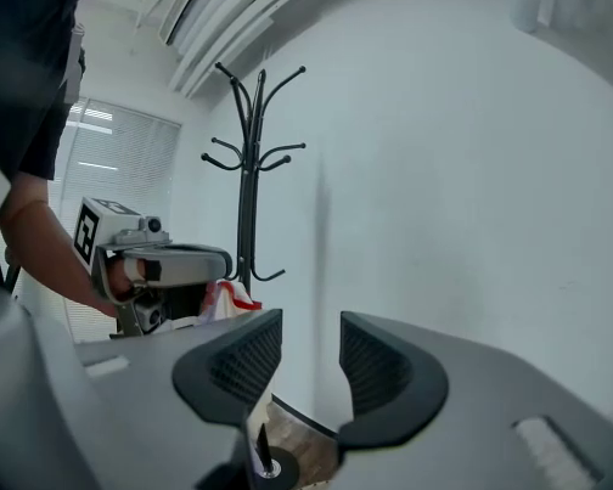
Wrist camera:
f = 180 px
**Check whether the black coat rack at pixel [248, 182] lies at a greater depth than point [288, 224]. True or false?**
False

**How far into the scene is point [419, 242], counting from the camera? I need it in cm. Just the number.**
55.0

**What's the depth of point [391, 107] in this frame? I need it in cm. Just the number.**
55.8

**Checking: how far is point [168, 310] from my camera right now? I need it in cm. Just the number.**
19.0

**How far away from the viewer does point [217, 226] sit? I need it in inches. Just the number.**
57.2

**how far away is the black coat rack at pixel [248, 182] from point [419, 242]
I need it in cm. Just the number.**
56.4

